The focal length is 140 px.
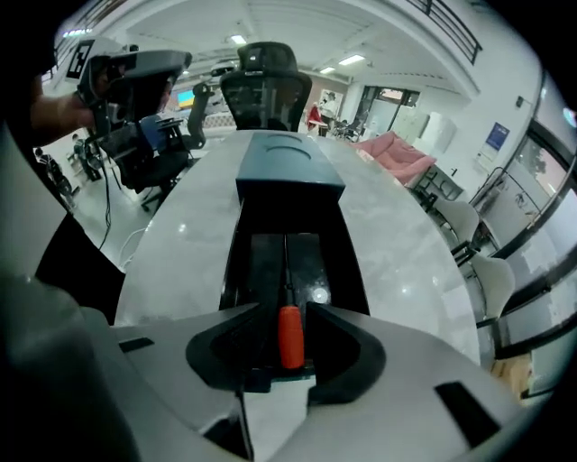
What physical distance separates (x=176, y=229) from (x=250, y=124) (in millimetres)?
888

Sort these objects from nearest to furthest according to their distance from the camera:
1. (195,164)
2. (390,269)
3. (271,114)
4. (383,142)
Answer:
(390,269) → (195,164) → (271,114) → (383,142)

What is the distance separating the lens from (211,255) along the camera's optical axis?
162mm

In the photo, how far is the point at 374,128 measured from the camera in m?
3.347

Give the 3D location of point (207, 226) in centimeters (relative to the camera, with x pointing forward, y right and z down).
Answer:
(18.7, -12.1, -1.2)

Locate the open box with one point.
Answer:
[233,261]

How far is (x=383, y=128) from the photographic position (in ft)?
10.057

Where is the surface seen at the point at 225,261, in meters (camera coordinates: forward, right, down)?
(0.161, -0.079, 0.034)

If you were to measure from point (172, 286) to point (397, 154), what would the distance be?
1.670 metres

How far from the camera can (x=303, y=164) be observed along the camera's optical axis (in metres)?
0.193

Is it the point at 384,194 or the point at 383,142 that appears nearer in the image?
the point at 384,194

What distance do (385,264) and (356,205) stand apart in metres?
0.137

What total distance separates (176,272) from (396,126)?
4.345 meters

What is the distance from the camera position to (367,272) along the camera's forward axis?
0.579 feet

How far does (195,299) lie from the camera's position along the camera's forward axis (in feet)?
0.419

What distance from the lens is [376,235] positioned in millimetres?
223

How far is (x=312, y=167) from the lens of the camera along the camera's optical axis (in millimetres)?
191

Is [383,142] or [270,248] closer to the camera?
[270,248]
